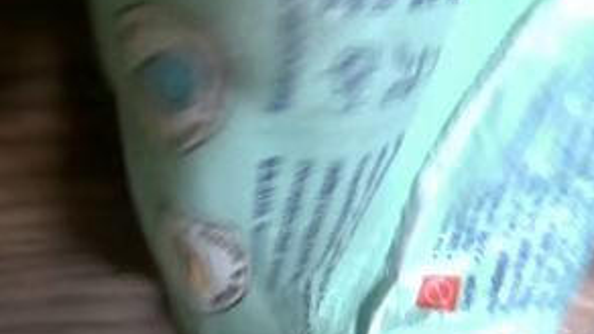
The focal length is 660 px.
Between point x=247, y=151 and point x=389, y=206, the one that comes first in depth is point x=247, y=151.
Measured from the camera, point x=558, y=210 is 14.2 cm away.
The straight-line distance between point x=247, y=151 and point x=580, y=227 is 9.0 cm.
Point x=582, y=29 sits 12.6 cm from the camera.
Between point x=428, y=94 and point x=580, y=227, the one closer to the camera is point x=428, y=94.
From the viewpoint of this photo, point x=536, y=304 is 15.3 cm away.
